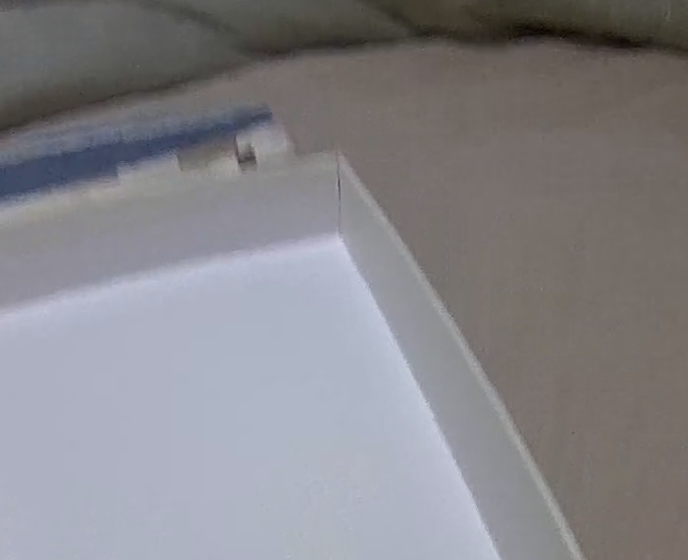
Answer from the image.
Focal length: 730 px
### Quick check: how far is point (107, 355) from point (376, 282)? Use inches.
5.3 inches

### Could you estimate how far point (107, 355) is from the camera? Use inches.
13.4 inches

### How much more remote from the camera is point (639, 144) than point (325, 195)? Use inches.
6.9 inches

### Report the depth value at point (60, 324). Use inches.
14.1 inches

